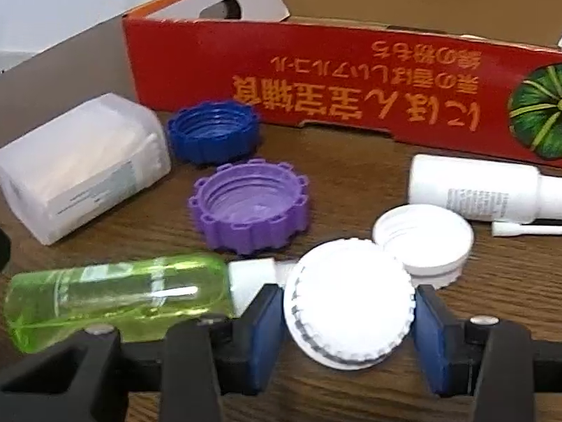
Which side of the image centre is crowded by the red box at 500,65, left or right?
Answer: right
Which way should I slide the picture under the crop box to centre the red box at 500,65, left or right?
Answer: left
